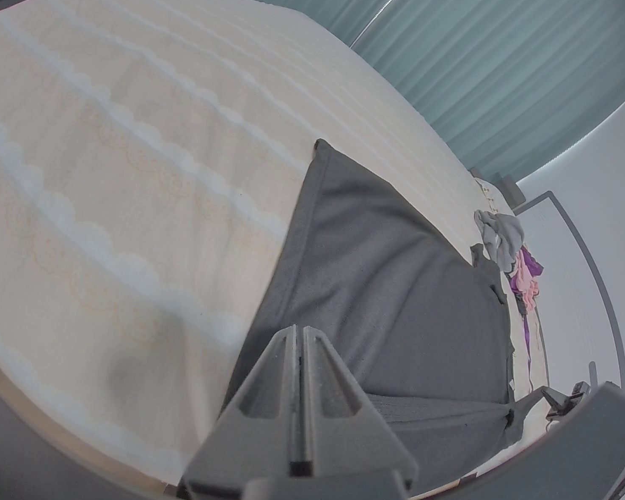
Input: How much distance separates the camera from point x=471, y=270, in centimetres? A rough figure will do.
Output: 37 centimetres
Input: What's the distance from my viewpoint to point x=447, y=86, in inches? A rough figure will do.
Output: 44 inches
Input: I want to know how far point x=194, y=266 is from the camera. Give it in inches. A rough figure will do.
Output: 4 inches
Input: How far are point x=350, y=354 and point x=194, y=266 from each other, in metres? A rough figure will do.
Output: 0.12 metres
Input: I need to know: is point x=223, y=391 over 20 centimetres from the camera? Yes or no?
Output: No
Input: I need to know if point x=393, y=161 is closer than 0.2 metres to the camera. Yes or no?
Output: No
